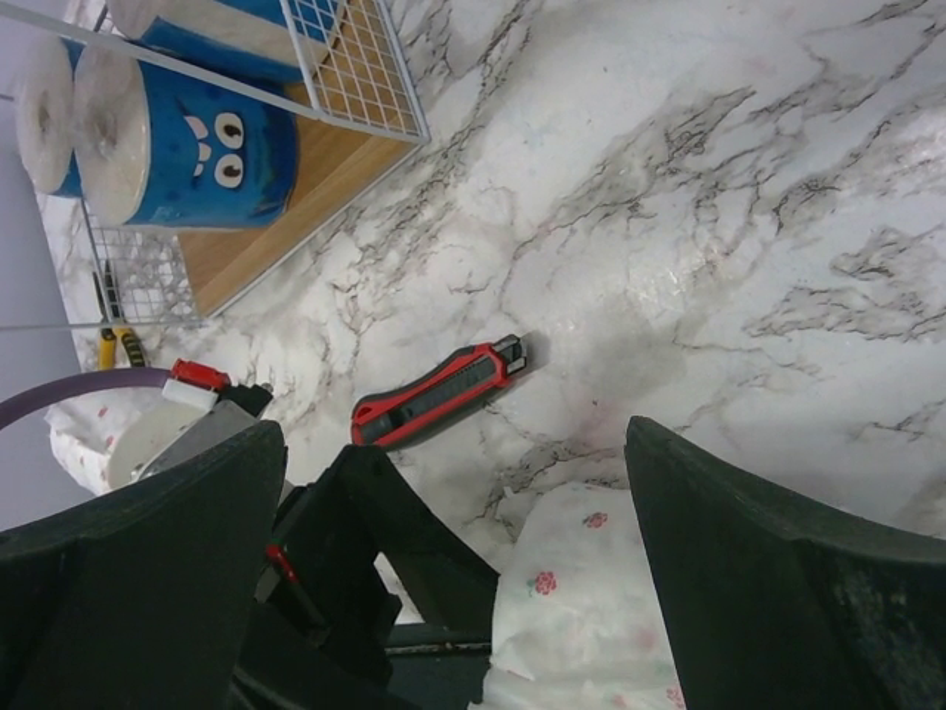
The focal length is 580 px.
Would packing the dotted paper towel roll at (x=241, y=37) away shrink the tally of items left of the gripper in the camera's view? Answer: yes
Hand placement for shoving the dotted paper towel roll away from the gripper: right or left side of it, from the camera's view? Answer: right
